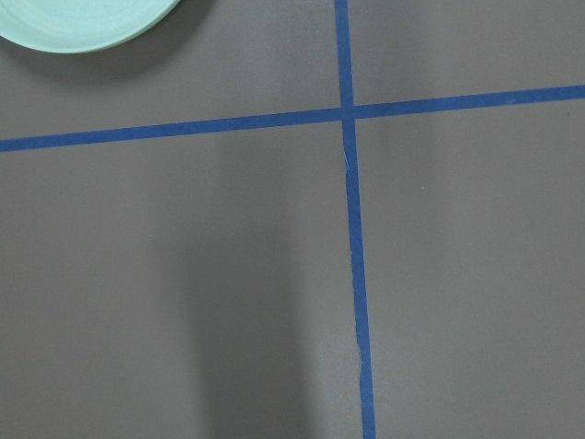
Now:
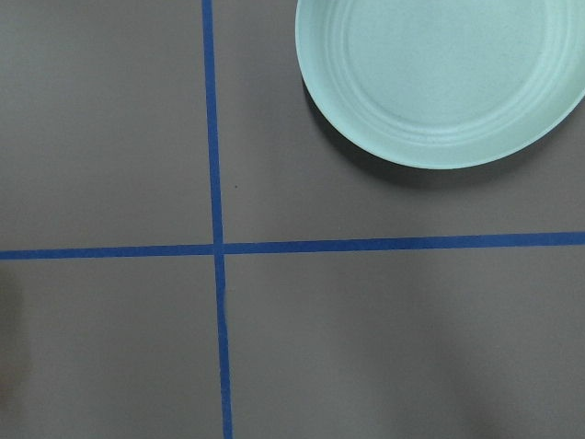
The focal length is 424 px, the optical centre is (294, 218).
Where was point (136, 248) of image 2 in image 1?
out of view
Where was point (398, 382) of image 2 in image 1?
[66, 282]
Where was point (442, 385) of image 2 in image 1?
[106, 280]
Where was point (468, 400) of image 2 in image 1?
[130, 293]
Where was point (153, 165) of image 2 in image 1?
out of view
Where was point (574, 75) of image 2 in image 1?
out of view
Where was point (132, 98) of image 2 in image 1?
out of view
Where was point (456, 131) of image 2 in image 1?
[103, 23]
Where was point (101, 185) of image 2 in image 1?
out of view
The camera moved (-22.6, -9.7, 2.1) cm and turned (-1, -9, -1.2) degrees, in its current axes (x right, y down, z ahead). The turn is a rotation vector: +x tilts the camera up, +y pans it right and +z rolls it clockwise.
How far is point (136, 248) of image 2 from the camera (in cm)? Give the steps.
In image 1: out of view, so can't triangulate
Estimated depth ~ 42.5 cm
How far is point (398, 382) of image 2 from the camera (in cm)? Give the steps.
In image 1: (66, 282)
Lens distortion: small
Corrected for the turn = (66, 282) rotated by (1, 9, 1.2) degrees = (145, 267)
Shift in x = 145 - 398 = -253 px
Pixels from centre = 145 - 294 = -149 px
Depth = (focal length * move right - pixels from centre * move ahead) / shift = (424 * (-22.6) - (-149) * 2.1) / (-253) = (-9582.4 - (-312.9)) / (-253) = -9269.5 / (-253) = 36.6 cm
